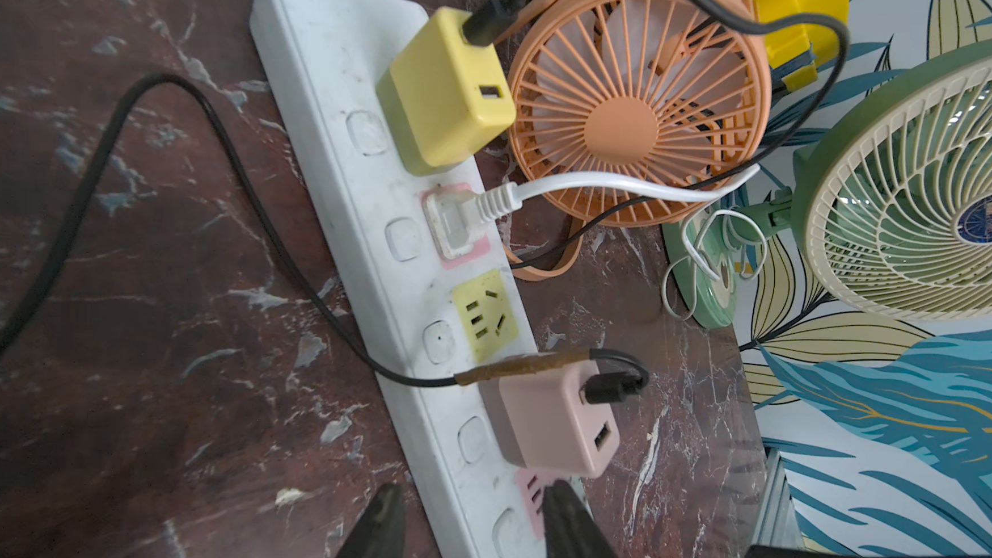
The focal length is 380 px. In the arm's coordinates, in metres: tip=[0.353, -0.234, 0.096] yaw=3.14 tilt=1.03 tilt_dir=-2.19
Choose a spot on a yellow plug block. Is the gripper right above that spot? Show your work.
Yellow plug block: at (442, 88)
Spot straight below the gripper: (332, 465)
Gap right in the image ≈ -0.003 m
Gap up in the image ≈ 0.123 m
Image right, in the arm's axes = (cos(yaw), sin(yaw)) = (cos(3.14), sin(3.14)) = (-1.000, 0.002)
Image up, in the arm's axes = (-sin(yaw), cos(yaw)) = (-0.002, -1.000)
Move = gap right * image right + gap up * image up = -0.003 * (-1.000, 0.002) + 0.123 * (-0.002, -1.000) = (0.003, -0.123) m
Target = tip + move = (0.353, -0.234) + (0.003, -0.123) = (0.356, -0.357) m
Length of the move = sqrt(0.003^2 + (-0.123)^2) = 0.123 m
Lined up (within 0.02 m)? 0.123 >= 0.02, so no
